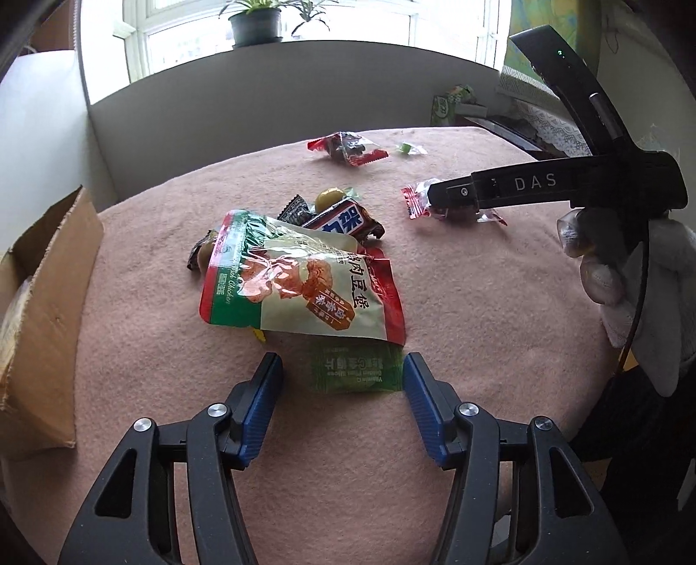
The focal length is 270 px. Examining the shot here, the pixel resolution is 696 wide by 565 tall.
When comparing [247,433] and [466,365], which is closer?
[247,433]

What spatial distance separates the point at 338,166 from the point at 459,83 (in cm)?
95.0

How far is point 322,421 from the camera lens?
106 mm

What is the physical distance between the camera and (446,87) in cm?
75.3

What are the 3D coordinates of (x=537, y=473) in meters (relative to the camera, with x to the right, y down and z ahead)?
(0.052, 0.049, 0.044)

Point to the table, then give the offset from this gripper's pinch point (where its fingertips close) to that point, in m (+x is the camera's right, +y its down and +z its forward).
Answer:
(479, 304), offset (0.082, -0.025, 0.016)

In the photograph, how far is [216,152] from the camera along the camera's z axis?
0.637 m

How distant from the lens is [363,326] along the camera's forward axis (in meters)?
0.115

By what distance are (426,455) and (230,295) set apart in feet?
0.343

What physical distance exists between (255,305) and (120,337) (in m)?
0.119

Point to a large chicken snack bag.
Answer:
(300, 283)

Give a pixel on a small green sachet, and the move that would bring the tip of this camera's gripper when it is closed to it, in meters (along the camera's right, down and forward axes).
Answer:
[355,367], offset (0.006, 0.002, -0.011)

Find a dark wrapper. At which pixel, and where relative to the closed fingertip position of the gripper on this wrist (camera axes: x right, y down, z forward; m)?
[296, 209], offset (-0.035, -0.094, 0.063)

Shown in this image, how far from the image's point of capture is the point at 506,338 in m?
0.131

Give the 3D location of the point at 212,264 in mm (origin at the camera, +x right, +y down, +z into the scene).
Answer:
(-54, -10, 101)

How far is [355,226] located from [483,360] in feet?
0.359

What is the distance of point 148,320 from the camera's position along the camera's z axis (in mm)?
138

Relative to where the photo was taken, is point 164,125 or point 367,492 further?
point 164,125

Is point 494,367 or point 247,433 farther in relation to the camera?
point 494,367

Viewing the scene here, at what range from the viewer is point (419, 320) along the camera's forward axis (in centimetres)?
14.1

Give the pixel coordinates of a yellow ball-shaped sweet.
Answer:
(329, 198)

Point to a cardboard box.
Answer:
[48, 304]

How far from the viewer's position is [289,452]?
0.316 feet
